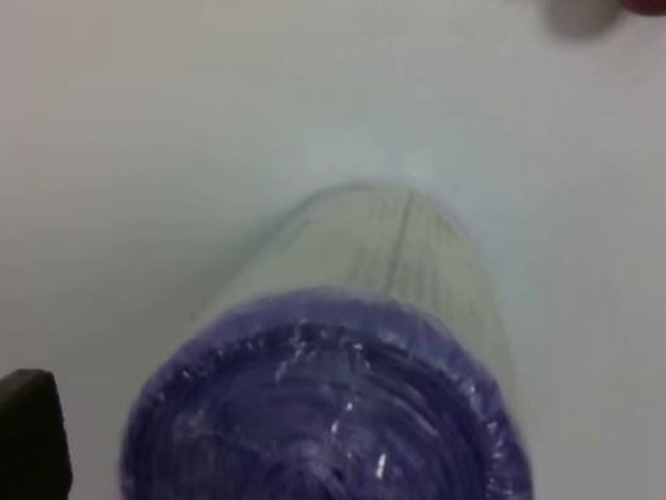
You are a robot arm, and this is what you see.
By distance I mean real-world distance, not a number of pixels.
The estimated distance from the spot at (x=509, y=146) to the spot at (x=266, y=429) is 12 cm.
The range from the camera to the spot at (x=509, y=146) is 21 cm.
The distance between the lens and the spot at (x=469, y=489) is 11 cm.
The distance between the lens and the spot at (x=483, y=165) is 21 cm.
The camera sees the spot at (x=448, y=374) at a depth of 11 cm.
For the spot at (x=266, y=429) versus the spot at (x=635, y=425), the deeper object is the spot at (x=635, y=425).
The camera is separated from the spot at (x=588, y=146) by 21 cm.
